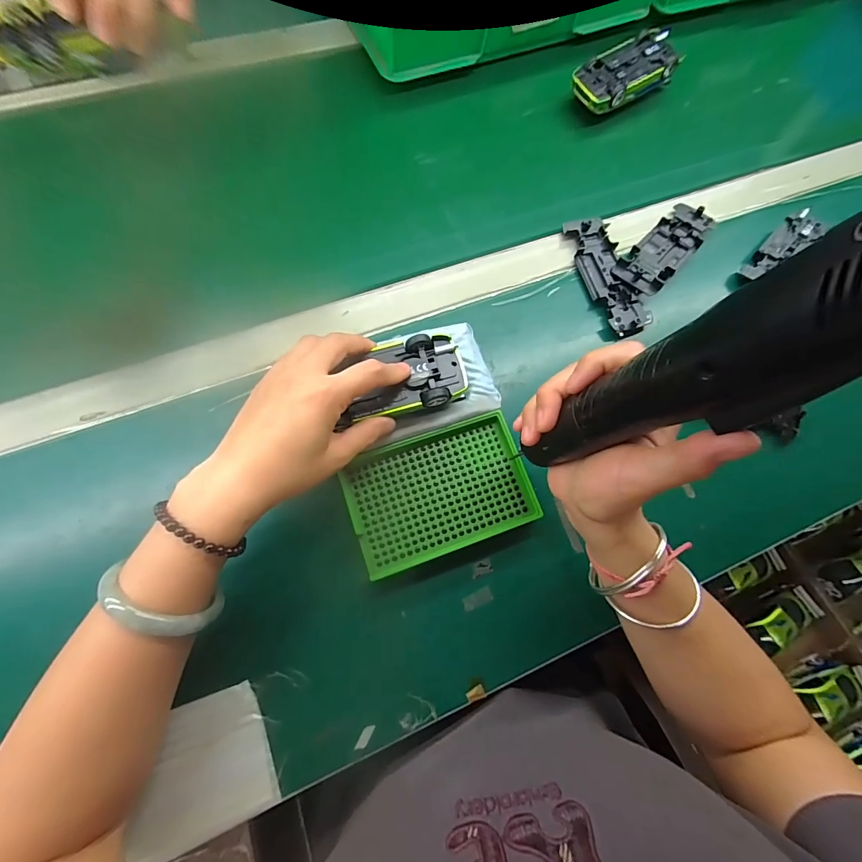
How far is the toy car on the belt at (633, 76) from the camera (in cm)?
45.1
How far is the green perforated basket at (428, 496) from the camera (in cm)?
31.7
